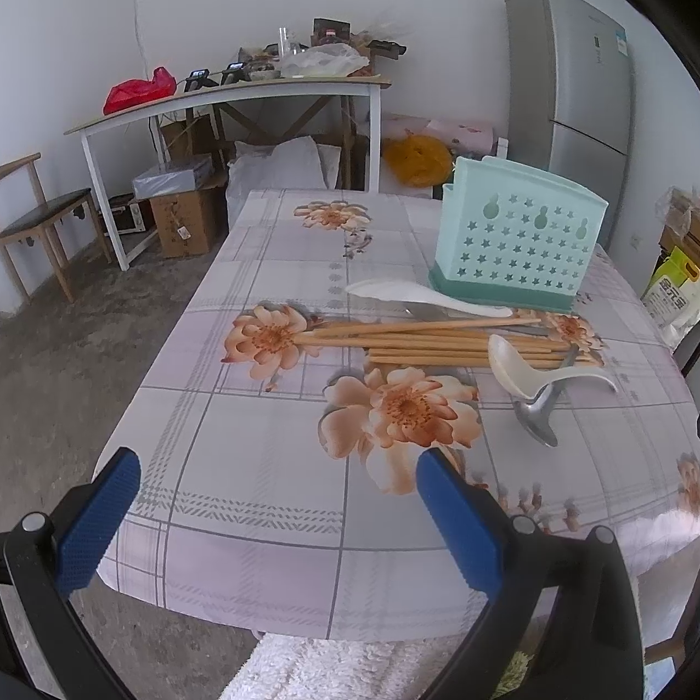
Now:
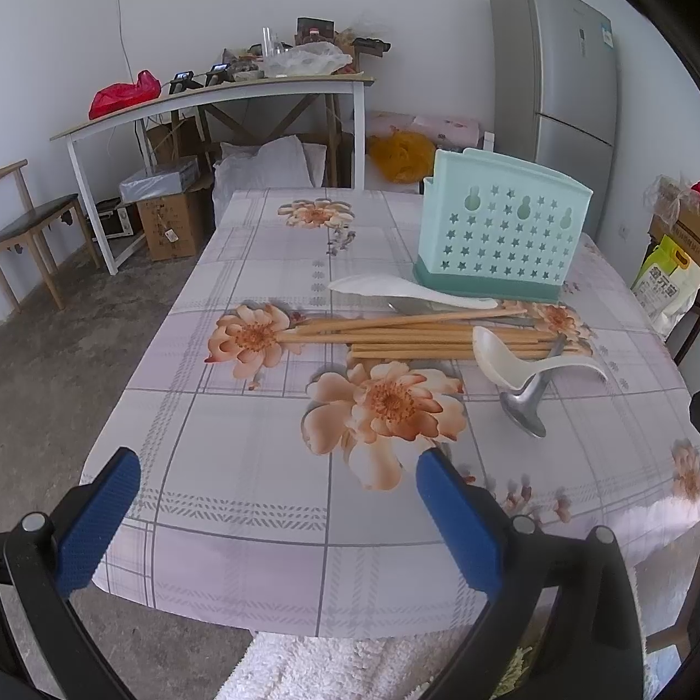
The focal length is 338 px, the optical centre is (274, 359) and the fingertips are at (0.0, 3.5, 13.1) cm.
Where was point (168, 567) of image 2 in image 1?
[180, 567]
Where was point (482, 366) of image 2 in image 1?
[497, 374]
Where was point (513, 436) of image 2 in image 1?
[525, 444]
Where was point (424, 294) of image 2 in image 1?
[440, 301]
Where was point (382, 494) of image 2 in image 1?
[397, 498]
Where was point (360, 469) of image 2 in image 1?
[377, 474]
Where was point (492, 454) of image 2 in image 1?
[505, 462]
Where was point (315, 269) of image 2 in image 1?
[332, 271]
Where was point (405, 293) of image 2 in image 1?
[422, 298]
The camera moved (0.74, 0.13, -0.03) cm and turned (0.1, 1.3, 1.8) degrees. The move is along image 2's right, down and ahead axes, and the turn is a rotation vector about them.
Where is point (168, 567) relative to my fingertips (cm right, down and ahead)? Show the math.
Match in image 1: (180, 567)
Lens distortion: too large to triangulate
Estimated depth ≈ 15.5 cm
Right of the camera ≈ -5.9 cm
Down from the camera ≈ 11.5 cm
Offset = (right, down, depth) - fingertips = (-5.9, 11.5, 15.5) - (0.0, 3.5, 13.1) = (-5.9, 8.0, 2.4) cm
Is that point where the fingertips would close? no
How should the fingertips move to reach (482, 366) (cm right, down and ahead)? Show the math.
Match in image 1: (497, 374)
Lens distortion: too large to triangulate
Estimated depth ≈ 20.6 cm
Right of the camera ≈ 14.7 cm
Down from the camera ≈ 0.5 cm
Offset = (right, down, depth) - fingertips = (14.7, 0.5, 20.6) - (0.0, 3.5, 13.1) = (14.7, -3.0, 7.5) cm
Is that point where the fingertips would close? no
